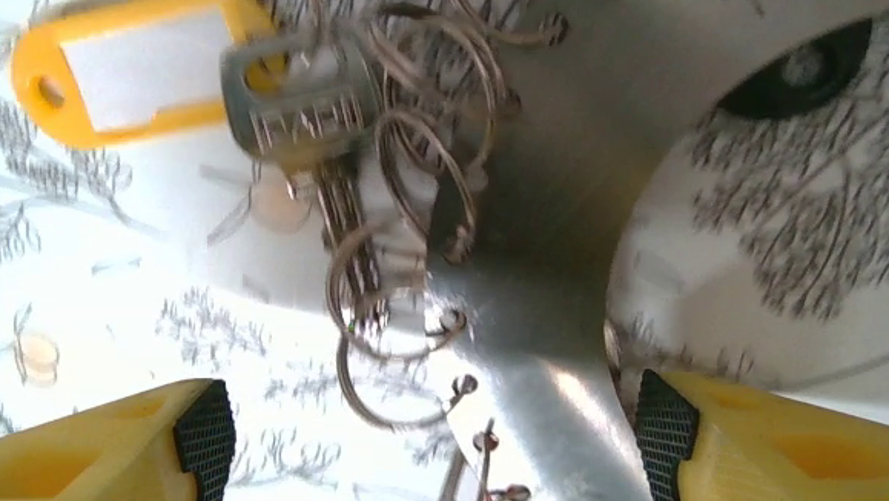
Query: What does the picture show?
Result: A key with a yellow tag and several metal rings attached to a shiny metal piece lie on a white surface with a plant pattern, between two yellow gripper fingers.
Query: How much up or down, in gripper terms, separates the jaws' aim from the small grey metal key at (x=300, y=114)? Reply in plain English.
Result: The end-effector-frame vertical offset from the gripper line to the small grey metal key at (x=300, y=114) comes out to 0.042m up.
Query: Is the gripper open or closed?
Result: It is open.
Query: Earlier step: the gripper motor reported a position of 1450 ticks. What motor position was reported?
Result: 1450 ticks
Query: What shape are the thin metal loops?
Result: They are round rings.
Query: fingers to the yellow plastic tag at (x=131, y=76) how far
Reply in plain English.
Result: From the fingertips, the distance to the yellow plastic tag at (x=131, y=76) comes to 0.074m.
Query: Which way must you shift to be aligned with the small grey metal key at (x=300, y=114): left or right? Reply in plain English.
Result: Relative to the gripper, the small grey metal key at (x=300, y=114) is on the left.
